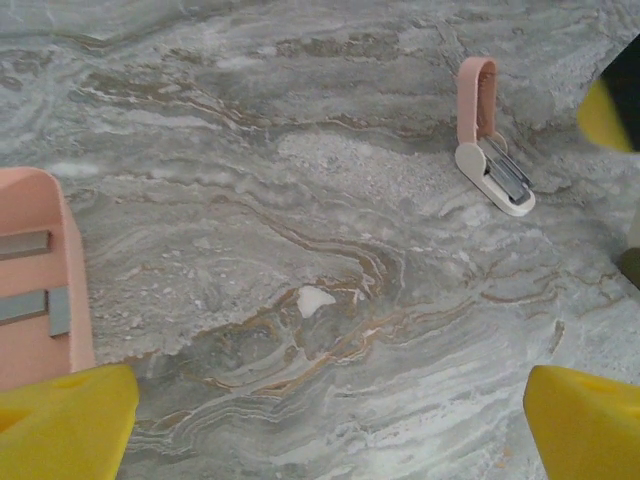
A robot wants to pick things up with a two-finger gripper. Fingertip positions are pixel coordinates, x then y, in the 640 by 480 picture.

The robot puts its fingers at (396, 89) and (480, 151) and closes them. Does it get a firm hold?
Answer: No

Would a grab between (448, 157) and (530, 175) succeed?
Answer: No

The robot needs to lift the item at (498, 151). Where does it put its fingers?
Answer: [[463, 185], [513, 149]]

